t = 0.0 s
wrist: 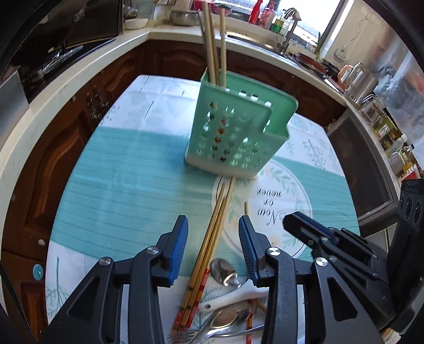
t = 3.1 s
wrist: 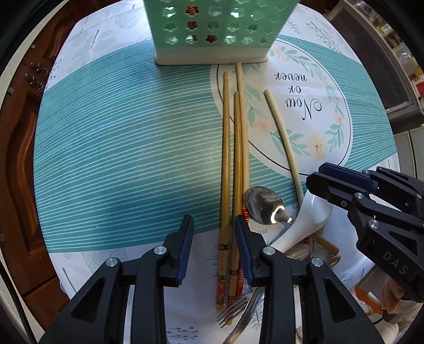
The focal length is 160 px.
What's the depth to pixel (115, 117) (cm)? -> 12.8
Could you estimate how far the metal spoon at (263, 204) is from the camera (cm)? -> 12.4
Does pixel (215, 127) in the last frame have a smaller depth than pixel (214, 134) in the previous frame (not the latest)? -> Yes
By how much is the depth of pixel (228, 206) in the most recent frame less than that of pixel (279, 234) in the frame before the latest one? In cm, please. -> 11.5
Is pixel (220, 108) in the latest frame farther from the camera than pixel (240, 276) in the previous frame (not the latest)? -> No
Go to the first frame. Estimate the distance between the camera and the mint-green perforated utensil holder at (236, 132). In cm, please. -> 20.0
